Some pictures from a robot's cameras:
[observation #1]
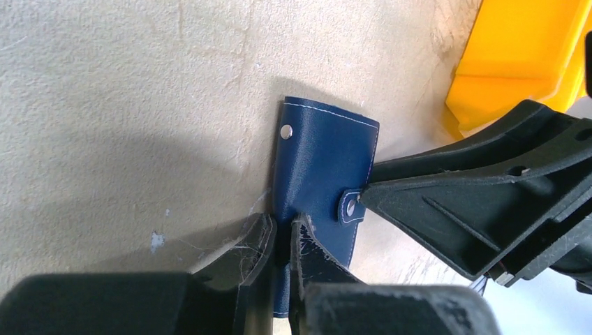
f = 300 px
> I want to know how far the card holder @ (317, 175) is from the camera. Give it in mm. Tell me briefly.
Maybe 150 mm.
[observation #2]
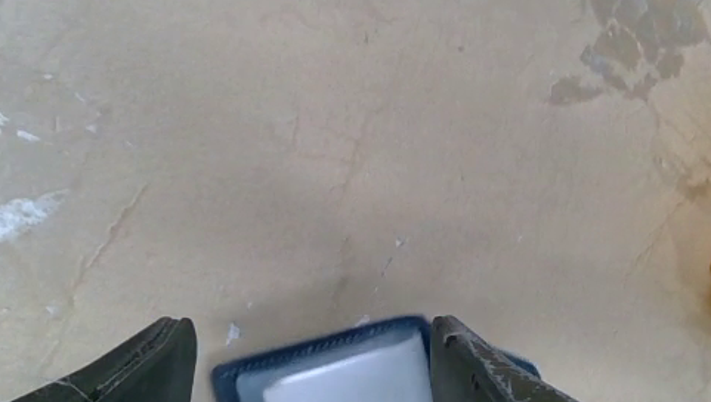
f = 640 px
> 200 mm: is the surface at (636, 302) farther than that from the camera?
yep
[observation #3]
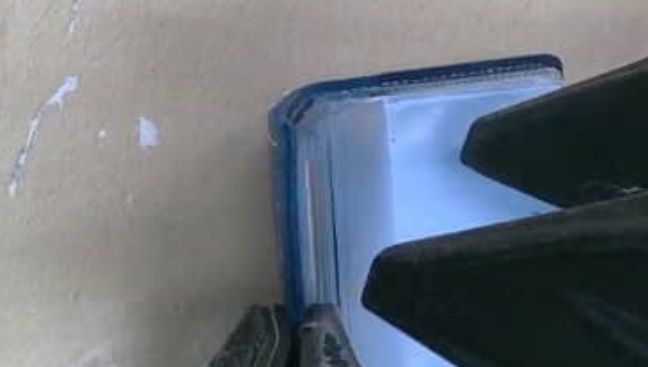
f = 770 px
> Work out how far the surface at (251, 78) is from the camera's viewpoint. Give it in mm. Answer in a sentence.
That's 199 mm.
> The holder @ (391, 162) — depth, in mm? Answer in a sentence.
The holder @ (391, 162) sits about 207 mm away.
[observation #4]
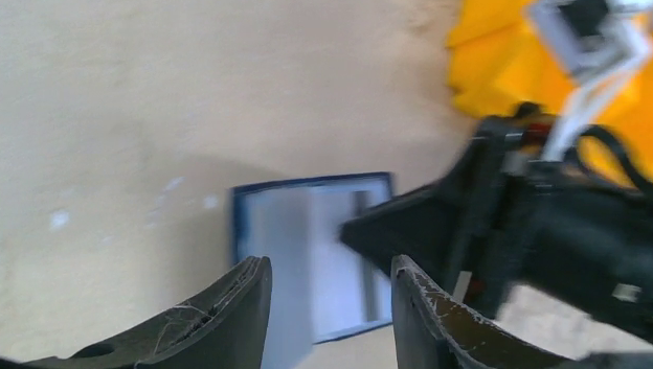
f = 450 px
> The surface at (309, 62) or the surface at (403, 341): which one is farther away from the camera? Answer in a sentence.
It's the surface at (309, 62).
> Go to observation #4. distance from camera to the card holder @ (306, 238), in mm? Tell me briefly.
Around 272 mm.
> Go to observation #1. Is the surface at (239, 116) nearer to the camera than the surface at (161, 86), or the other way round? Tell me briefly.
The surface at (161, 86), it seems.
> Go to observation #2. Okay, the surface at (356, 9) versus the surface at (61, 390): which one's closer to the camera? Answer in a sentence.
The surface at (61, 390) is the nearer one.
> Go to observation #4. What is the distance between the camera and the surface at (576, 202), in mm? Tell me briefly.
Estimated at 180 mm.
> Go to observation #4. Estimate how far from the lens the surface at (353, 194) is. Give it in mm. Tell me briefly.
About 288 mm from the camera.
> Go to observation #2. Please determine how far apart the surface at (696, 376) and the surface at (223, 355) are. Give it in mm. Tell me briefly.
About 262 mm.
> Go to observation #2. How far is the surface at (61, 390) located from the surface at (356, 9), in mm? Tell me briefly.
Roughly 206 mm in a straight line.
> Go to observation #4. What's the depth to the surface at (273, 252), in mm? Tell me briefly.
Roughly 260 mm.
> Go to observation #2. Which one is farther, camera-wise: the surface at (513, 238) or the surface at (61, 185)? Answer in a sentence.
The surface at (513, 238), it's more distant.
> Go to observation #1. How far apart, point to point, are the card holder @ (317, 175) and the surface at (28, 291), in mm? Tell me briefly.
Just about 124 mm.
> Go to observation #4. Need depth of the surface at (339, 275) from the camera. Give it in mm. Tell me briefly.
Roughly 282 mm.
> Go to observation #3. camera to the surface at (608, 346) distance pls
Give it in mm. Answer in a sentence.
The camera is 116 mm from the surface at (608, 346).
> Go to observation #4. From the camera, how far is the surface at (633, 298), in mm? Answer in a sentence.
Its depth is about 167 mm.
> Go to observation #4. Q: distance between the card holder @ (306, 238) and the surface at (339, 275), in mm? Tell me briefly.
Looks like 33 mm.
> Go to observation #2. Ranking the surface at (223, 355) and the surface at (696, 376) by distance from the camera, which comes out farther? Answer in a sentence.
The surface at (696, 376) is the more distant one.
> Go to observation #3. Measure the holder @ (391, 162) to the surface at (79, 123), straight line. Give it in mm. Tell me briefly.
approx 81 mm
